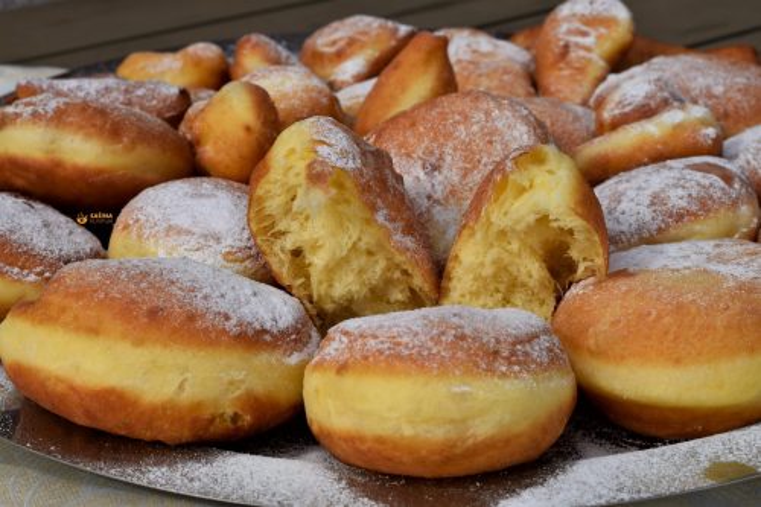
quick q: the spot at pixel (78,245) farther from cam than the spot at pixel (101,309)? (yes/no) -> Yes
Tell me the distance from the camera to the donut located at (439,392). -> Approximately 20.3 in
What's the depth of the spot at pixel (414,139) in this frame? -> Approximately 26.9 in
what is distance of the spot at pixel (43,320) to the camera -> Approximately 21.9 in
